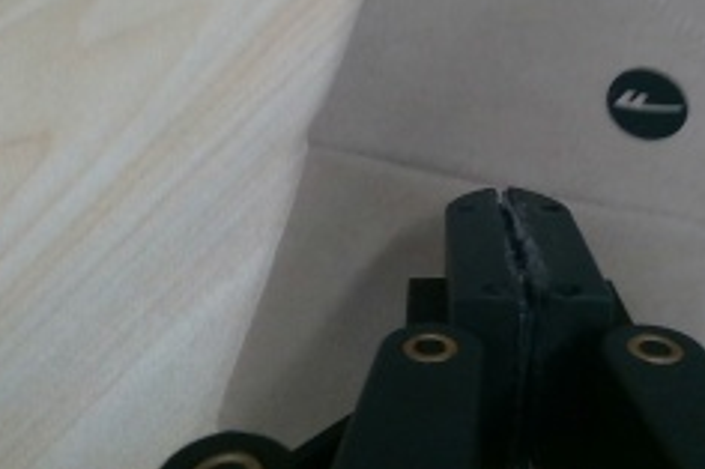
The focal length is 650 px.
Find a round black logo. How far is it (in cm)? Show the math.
Location: (643, 97)
Edges: (611, 86), (683, 122)
Apparent size = √((683 - 611)² + (122 - 86)²) = 80 px
Actual size ≈ 1.5 cm
Distance = focal length × actual size / apparent size = 650 × 1.5 / 80 = 12.2 cm
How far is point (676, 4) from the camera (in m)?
0.135
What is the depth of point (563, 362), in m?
0.079
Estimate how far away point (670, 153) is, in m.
0.117
